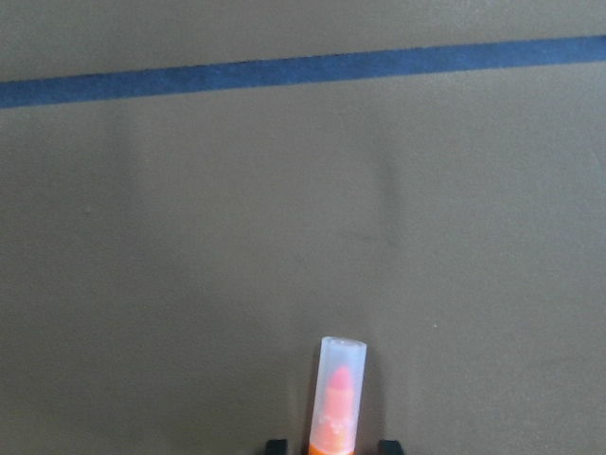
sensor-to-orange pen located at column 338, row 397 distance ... 155 mm
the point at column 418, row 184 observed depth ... 163 mm
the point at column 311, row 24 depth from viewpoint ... 167 mm
